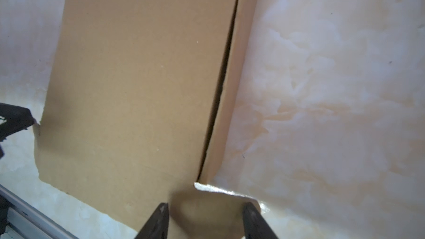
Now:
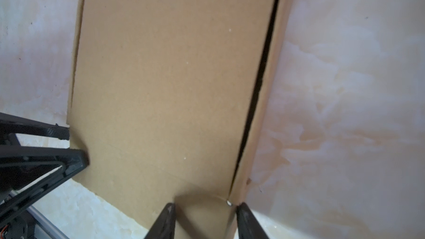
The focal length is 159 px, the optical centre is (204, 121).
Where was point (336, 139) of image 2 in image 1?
[305, 111]
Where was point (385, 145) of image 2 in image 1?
[340, 115]
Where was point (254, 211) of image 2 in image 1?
[237, 175]
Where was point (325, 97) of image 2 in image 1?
[299, 76]
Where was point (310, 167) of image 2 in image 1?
[285, 135]
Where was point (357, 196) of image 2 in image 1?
[319, 157]
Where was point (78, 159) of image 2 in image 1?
moved
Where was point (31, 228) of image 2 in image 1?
[4, 211]
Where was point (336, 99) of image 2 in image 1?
[306, 78]
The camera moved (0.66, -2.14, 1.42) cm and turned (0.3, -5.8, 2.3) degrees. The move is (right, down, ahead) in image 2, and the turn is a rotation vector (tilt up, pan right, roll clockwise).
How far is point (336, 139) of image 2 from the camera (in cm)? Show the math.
In image 1: (305, 111)
Lens distortion: small
Corrected for the turn = (305, 111) rotated by (-0.3, 5.8, -2.3) degrees = (329, 106)
Shift in y = 106 - 139 = -33 px
Pixels from centre = 106 - 121 = -15 px
Depth = (focal length * move down - pixels from centre * move ahead) / shift = (159 * (-2.14) - (-15) * 1.42) / (-33) = (-340.26 - (-21.3)) / (-33) = -318.96 / (-33) = 9.7 cm
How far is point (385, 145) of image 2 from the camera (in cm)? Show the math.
In image 1: (340, 115)
Lens distortion: small
Corrected for the turn = (340, 115) rotated by (-0.3, 5.8, -2.3) degrees = (370, 109)
Shift in y = 109 - 145 = -36 px
Pixels from centre = 109 - 121 = -12 px
Depth = (focal length * move down - pixels from centre * move ahead) / shift = (159 * (-2.14) - (-12) * 1.42) / (-36) = (-340.26 - (-17.04)) / (-36) = -323.22 / (-36) = 9.0 cm
